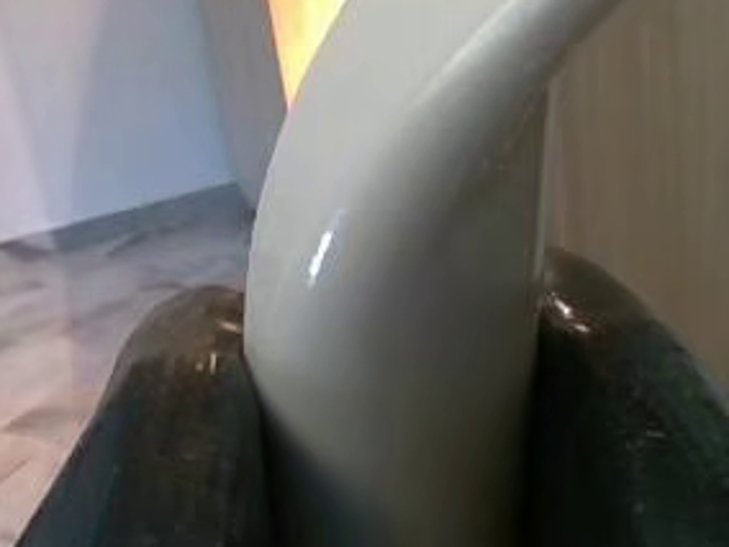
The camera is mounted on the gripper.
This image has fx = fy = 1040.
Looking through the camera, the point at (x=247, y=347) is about 7.5 cm away.
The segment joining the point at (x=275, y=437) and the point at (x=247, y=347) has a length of 0.7 cm.
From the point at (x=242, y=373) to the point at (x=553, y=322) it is 2.4 cm.
